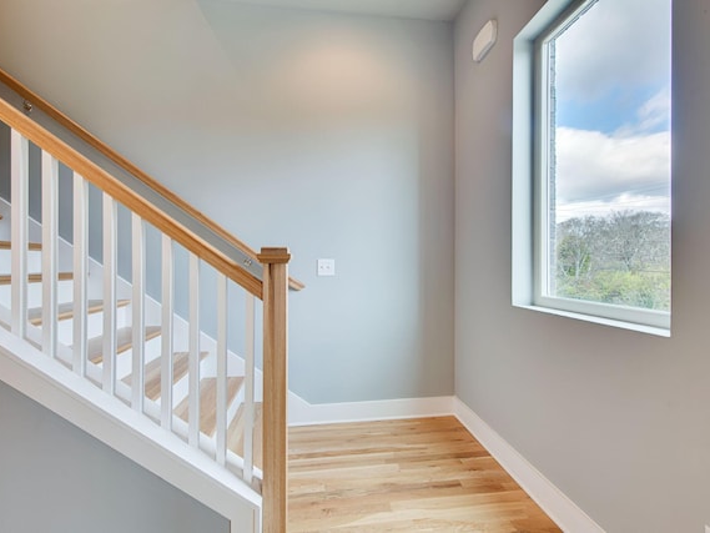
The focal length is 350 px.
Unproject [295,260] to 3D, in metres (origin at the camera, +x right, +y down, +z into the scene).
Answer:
(-0.41, -0.04, 2.42)

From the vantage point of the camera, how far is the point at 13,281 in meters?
1.23

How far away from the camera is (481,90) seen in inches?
85.8

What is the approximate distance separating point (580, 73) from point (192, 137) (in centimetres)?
221

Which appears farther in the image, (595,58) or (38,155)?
(38,155)

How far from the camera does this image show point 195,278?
4.17 ft

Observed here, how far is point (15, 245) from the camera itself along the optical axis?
122cm

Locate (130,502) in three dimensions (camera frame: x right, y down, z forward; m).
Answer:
(-0.79, 0.83, 1.24)

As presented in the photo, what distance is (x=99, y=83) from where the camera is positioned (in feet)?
7.38

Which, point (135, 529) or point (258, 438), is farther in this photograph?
point (258, 438)

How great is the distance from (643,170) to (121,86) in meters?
2.84

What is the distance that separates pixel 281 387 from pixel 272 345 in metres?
0.16

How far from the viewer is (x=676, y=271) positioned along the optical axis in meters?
1.06

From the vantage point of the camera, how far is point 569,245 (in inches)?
66.7

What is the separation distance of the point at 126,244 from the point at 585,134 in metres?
2.65

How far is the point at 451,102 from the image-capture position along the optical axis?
2.53 meters

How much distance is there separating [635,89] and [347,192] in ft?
5.18

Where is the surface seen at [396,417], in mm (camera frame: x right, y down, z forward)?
(287, 1059, 2494)

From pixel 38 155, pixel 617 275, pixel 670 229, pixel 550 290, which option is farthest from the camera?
pixel 38 155

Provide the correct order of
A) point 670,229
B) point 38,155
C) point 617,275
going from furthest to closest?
point 38,155, point 617,275, point 670,229

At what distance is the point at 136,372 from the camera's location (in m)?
1.24

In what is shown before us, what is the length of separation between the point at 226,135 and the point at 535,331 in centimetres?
219

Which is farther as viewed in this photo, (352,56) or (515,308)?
(352,56)
